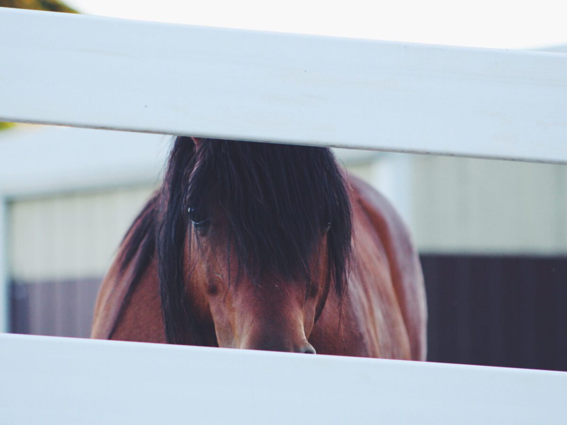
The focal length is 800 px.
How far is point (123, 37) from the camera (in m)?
1.091
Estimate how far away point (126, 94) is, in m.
1.088
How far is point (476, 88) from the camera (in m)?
1.102
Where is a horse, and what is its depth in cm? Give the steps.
Position in the image: (266, 259)
Edges: (121, 245), (422, 276)
Span in the image = sqrt((422 - 121)^2 + (276 - 245)^2) = 303 px
Actual span ≈ 56.0 cm
Depth = focal length * actual span / span in the image = 800 * 56.0 / 303 = 147.9 cm
